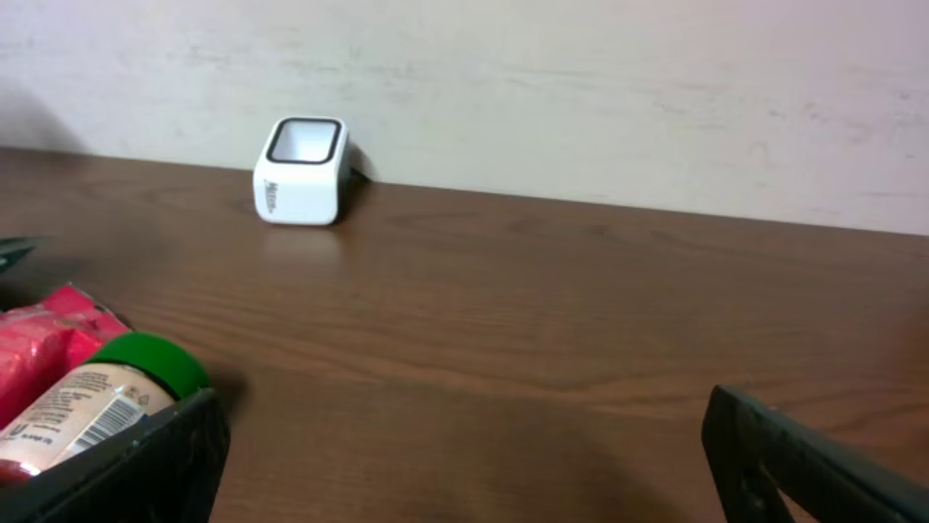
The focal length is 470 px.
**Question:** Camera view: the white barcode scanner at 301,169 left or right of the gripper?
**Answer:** Left

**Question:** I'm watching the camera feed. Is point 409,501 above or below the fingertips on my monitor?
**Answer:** Below

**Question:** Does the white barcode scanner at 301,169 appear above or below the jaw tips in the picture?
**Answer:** Above

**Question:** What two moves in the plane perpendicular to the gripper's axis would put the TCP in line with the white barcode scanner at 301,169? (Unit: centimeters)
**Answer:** Left 16.6 cm, down 4.5 cm

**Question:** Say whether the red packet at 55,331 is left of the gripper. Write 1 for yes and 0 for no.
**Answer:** 1

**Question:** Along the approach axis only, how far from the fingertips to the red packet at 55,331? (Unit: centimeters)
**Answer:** About 16.7 cm

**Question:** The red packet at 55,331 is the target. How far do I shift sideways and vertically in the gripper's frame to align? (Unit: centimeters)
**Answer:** Left 24.8 cm, down 8.7 cm

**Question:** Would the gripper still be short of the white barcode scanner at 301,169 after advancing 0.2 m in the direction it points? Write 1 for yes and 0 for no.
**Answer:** 1

